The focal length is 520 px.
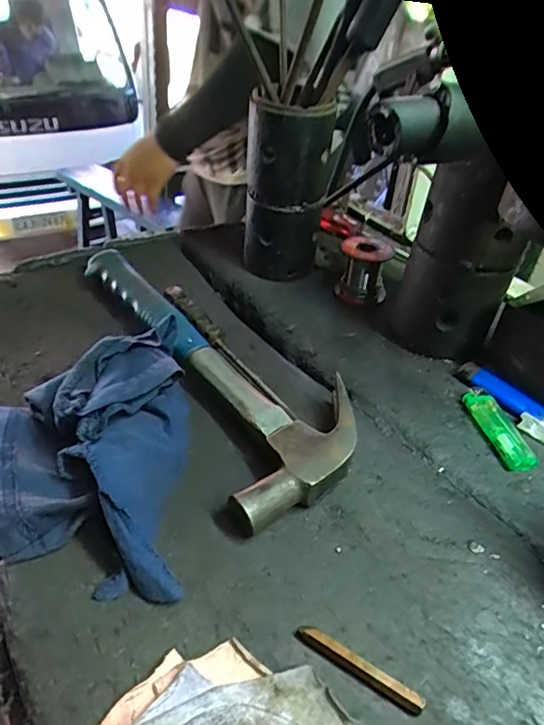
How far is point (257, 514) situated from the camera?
31.5 centimetres

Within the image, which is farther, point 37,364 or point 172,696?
point 37,364

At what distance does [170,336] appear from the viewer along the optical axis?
431mm

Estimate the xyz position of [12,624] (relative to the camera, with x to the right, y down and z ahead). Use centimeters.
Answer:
(-13.4, 13.5, 26.9)

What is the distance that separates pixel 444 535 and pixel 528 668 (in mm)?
80

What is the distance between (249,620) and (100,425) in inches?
5.63

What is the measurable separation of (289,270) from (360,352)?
149mm

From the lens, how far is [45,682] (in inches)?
9.83

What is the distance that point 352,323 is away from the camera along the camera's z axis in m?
0.518

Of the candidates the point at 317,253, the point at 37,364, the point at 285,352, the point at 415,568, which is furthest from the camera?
the point at 317,253

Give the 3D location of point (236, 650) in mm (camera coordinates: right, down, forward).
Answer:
(-18, 149, 268)

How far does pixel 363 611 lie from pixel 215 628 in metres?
0.083

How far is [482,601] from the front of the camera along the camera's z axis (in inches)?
11.63

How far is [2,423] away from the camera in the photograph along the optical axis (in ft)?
1.148

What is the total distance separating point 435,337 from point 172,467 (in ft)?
0.854

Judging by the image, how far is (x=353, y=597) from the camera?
29.8 cm

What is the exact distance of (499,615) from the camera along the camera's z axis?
11.38 inches

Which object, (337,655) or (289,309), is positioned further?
(289,309)

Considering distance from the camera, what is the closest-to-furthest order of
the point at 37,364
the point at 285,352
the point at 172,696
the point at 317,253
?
the point at 172,696 < the point at 37,364 < the point at 285,352 < the point at 317,253

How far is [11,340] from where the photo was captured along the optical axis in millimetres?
455

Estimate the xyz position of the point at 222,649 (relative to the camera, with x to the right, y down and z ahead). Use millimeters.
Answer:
(-26, 149, 269)

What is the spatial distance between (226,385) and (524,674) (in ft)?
0.829

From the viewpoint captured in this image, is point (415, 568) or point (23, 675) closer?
point (23, 675)
